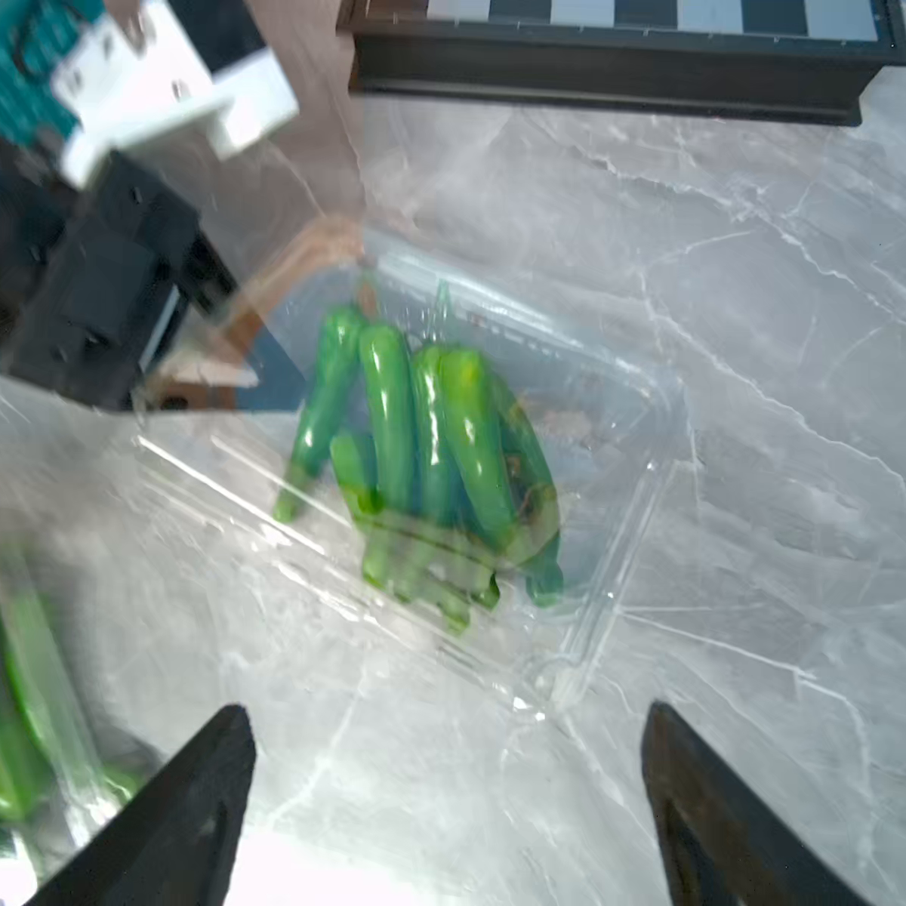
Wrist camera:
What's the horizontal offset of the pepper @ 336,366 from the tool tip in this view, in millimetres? 48 millimetres left
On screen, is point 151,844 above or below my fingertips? below
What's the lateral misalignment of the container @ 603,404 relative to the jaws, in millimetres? 81 millimetres right
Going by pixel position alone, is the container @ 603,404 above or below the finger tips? above
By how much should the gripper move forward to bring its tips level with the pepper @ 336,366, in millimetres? about 147 millimetres
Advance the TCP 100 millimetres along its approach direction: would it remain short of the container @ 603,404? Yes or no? yes
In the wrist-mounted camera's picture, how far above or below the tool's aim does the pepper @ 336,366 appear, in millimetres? 18 millimetres up
